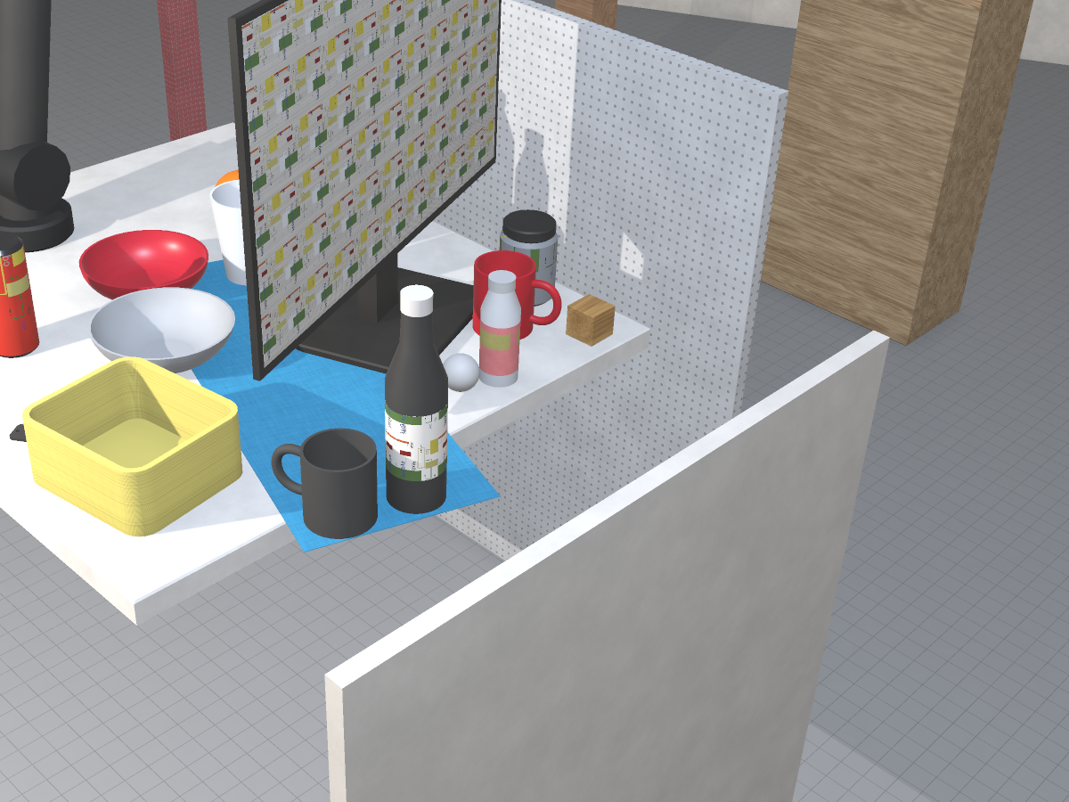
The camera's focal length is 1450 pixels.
Q: How far is the ball at pixel <461, 372> from me, looking through this camera, in m?
A: About 1.58 metres.
Q: Estimate the distance from the camera to the surface at <454, 397>. [m]
A: About 1.60 metres.
Q: Which one is more in the foreground, the bowl at pixel <163, 327> or the surface at <182, 447>?
A: The surface at <182, 447>.
Q: Give me the depth of the surface at <440, 419>. [m]
A: About 1.37 metres.
Q: What distance separates the cube at pixel <590, 320> from the camera, in m?
A: About 1.69 metres.
Q: farther from camera: the surface at <684, 794> than the surface at <590, 577>? Reply YES or NO.
A: YES.
Q: Report the depth value at the monitor at pixel <355, 163>. [m]
A: About 1.53 metres.
